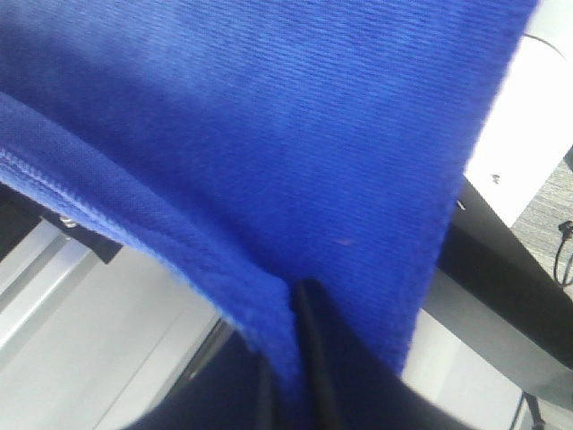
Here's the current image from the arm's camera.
farther one between the surface at (543, 40) and the surface at (508, 230):
The surface at (543, 40)
the surface at (541, 152) or the surface at (274, 159) farther away:
The surface at (541, 152)
more distant: the surface at (384, 163) or the surface at (500, 364):
The surface at (500, 364)
the surface at (499, 356) distance from lens:
23 centimetres
spatial distance the surface at (508, 230) to the surface at (500, 364):
7 centimetres
